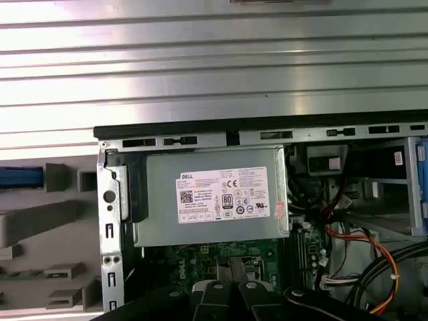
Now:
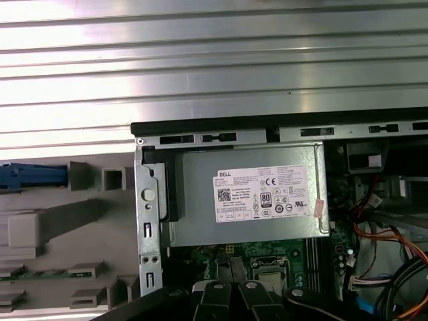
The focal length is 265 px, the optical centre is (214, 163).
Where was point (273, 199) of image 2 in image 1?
[234, 201]
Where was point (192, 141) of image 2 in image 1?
[154, 144]
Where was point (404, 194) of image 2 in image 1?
[376, 196]
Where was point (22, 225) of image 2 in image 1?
out of view
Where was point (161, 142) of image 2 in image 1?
[124, 145]
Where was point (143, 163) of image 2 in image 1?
[105, 166]
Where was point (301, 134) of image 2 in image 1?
[261, 138]
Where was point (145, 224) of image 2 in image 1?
[107, 225]
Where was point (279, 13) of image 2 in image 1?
[255, 17]
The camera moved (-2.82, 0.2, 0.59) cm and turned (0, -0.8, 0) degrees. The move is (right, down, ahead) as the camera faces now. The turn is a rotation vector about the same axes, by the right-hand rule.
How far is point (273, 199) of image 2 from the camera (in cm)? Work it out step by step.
Same point in image 1: (234, 201)
Lens distortion: small
Corrected for the turn = (234, 201) rotated by (0, 0.8, 0) degrees = (238, 201)
Parallax in x = 238 - 273 = -35 px
Pixels from centre = 238 - 214 = 24 px
Depth = (focal length × move right - pixels from centre × move ahead) / parallax = (265 × (-2.82) - 24 × 0.59) / (-35) = (-747.3 - 14.16) / (-35) = -761.46 / (-35) = 21.8 cm
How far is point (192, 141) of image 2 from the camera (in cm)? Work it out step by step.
Same point in image 1: (154, 144)
Lens distortion: small
Corrected for the turn = (154, 144) rotated by (0, 0.8, 0) degrees = (158, 144)
Parallax in x = 158 - 192 = -34 px
Pixels from centre = 158 - 214 = -56 px
Depth = (focal length × move right - pixels from centre × move ahead) / parallax = (265 × (-2.82) - (-56) × 0.59) / (-34) = (-747.3 - (-33.04)) / (-34) = -714.26 / (-34) = 21.0 cm
